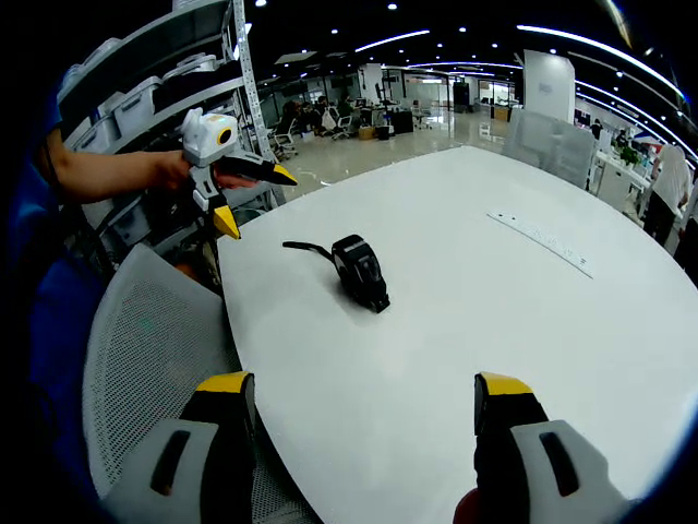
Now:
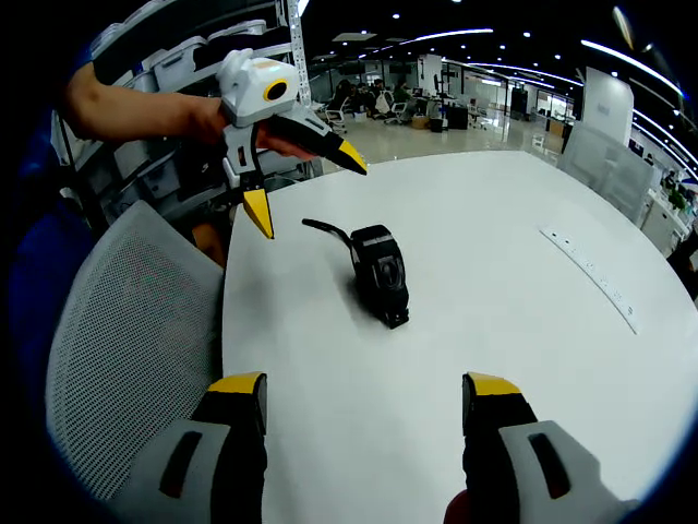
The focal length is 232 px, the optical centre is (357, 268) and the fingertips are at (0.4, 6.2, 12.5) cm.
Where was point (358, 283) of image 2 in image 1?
[343, 283]
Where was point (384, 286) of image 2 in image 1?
[366, 279]
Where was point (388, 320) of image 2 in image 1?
[374, 306]
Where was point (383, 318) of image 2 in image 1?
[369, 306]
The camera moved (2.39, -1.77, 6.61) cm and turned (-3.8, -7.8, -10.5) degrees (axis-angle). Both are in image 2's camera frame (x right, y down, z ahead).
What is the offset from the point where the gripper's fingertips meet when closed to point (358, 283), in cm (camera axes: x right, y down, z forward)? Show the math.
Same point in image 1: (343, 283)
Lens distortion: small
Corrected for the turn = (343, 283) rotated by (3.8, 7.8, 10.5) degrees = (373, 268)
Parallax in x = 373 − 358 = 15 px
Pixels from centre = 373 − 357 = 16 px
Depth = (focal length × move right − pixels from centre × move ahead) ÷ parallax = (232 × 2.39 − 16 × 6.61) ÷ 15 = (554.48 − 105.76) ÷ 15 = 448.72 ÷ 15 = 29.9 cm
Right of the camera = (x − centre x) × depth ÷ focal length = (358 − 357) × 29.9 ÷ 232 = 0.1 cm
Down from the camera = (y − centre y) × depth ÷ focal length = (283 − 268) × 29.9 ÷ 232 = 1.9 cm
From the fingertips = (right, down, depth) − fingertips = (0.1, 1.9, 29.9) − (0.4, 6.2, 12.5) = (-0.3, -4.3, 17.4) cm
Between the fingers? no
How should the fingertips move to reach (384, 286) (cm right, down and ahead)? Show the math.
Same point in image 1: (366, 279)
Lens distortion: small
Corrected for the turn = (366, 279) rotated by (3.8, 7.8, 10.5) degrees = (397, 268)
Parallax in y = 268 − 286 = -18 px
Pixels from centre = 268 − 268 = 0 px
Depth = (focal length × move down − pixels from centre × move ahead) ÷ parallax = (232 × (-1.77) − 0 × 6.61) ÷ (-18) = (-410.64 − 0) ÷ (-18) = -410.64 ÷ (-18) = 22.8 cm
Right of the camera = (x − centre x) × depth ÷ focal length = (384 − 357) × 22.8 ÷ 232 = 2.7 cm
Down from the camera = (y − centre y) × depth ÷ focal length = (286 − 268) × 22.8 ÷ 232 = 1.8 cm
From the fingertips = (right, down, depth) − fingertips = (2.7, 1.8, 22.8) − (0.4, 6.2, 12.5) = (2.3, -4.4, 10.3) cm
Between the fingers? no
